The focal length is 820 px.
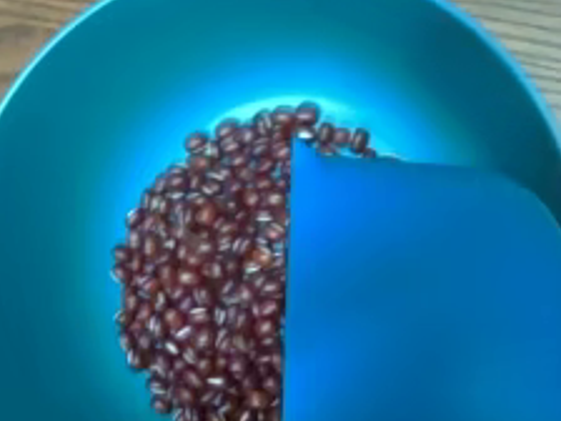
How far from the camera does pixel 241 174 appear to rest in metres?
0.267

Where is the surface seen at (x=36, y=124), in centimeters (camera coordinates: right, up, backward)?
(-6.9, 2.4, -23.6)

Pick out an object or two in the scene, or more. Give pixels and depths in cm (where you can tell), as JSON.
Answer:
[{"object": "scoop", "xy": [442, 392]}, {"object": "beans", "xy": [204, 304], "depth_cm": 25.4}, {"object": "bowl", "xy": [56, 226], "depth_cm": 25.6}]

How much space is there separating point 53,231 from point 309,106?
9.0cm

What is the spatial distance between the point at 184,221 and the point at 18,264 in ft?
0.174

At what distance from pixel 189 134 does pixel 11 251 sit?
0.070 m

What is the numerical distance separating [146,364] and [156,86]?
8.9 cm

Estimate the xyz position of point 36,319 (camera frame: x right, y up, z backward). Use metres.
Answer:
(-0.074, -0.033, -0.246)

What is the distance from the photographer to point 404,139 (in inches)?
10.13

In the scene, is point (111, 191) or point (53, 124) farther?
point (111, 191)

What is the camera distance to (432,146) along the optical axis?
0.251m

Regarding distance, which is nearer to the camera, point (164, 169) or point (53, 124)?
point (53, 124)

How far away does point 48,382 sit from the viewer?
242 mm

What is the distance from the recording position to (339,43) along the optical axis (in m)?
0.245

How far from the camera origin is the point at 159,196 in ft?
0.890

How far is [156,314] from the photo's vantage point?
26.1cm

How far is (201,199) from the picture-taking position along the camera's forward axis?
0.874 feet
